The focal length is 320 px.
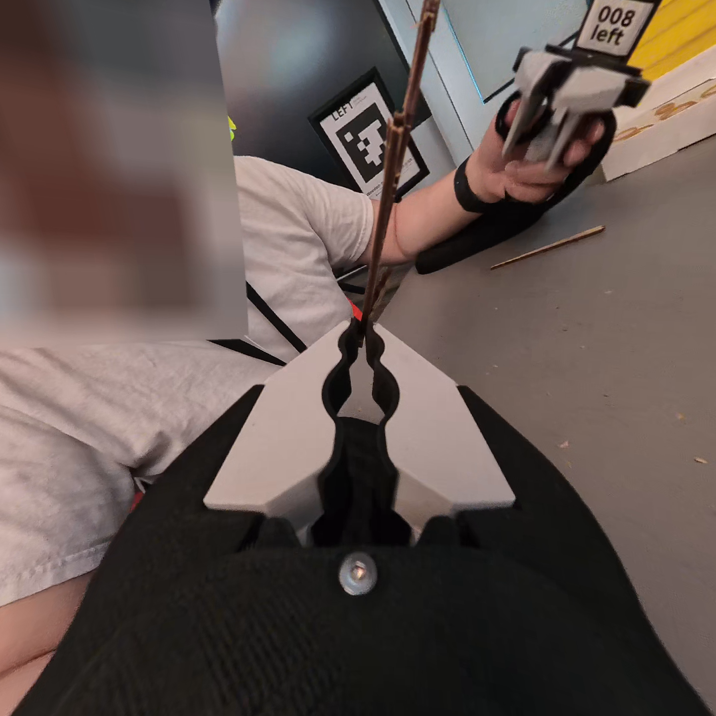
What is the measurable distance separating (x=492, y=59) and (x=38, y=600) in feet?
10.511

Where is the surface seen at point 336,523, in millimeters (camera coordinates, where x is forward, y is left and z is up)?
(195, 12, -98)

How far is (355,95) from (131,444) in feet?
3.244

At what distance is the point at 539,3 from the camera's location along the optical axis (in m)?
1.927

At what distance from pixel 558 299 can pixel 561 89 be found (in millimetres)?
138

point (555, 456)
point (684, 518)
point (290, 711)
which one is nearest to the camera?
point (290, 711)

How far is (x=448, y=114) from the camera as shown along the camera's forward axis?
239.7 cm

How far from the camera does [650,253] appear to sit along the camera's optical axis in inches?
8.95

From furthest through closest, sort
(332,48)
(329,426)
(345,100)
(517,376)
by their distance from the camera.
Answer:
(332,48) → (345,100) → (517,376) → (329,426)

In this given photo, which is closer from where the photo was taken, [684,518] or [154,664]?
[154,664]

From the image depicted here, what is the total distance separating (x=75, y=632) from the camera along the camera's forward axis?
5.0 cm

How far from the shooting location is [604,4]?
0.745ft

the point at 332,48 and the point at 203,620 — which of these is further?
the point at 332,48

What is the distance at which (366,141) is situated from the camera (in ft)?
2.944

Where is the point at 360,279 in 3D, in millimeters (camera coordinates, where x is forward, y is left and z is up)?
(3241, -38, 800)

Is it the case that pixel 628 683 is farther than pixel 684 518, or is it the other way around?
pixel 684 518

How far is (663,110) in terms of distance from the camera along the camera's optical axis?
0.387 meters

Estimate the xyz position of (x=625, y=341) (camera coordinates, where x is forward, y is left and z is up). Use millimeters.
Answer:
(187, -160, 11)

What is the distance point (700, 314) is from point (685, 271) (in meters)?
0.045

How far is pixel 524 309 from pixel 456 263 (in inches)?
7.36

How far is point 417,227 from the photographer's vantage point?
1.532 ft

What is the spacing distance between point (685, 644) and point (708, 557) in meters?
0.029

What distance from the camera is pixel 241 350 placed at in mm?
352
